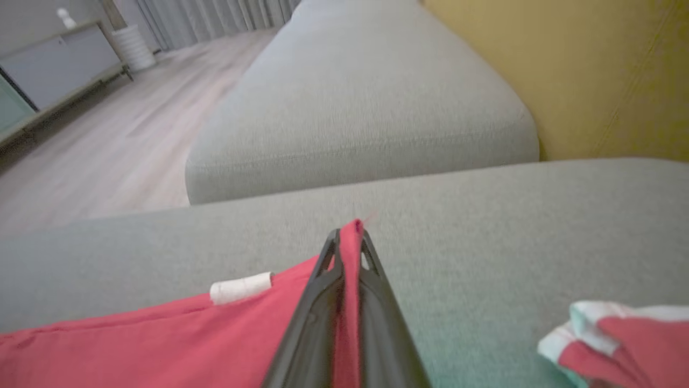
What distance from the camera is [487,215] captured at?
198mm

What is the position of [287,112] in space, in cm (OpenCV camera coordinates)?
(-9.0, -15.9, 41.0)

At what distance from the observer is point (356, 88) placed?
16.60 inches

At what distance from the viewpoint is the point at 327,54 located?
548mm

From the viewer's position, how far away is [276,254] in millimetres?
197

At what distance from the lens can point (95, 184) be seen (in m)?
1.106

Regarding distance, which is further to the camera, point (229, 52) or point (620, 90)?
point (229, 52)

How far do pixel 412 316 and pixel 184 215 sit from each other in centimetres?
24.1

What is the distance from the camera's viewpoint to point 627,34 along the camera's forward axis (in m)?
0.249

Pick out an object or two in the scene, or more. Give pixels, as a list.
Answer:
- small white label (240,286)

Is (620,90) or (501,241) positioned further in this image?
(620,90)

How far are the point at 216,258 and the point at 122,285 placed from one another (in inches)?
2.89

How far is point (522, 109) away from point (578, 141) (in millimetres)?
82

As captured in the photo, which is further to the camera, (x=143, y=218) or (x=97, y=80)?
(x=97, y=80)

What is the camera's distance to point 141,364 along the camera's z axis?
5.22 inches

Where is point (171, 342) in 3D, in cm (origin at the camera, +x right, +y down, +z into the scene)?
(-9.1, 6.7, 13.6)

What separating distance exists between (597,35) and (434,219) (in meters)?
0.304

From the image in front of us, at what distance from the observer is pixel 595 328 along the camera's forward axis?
99 mm
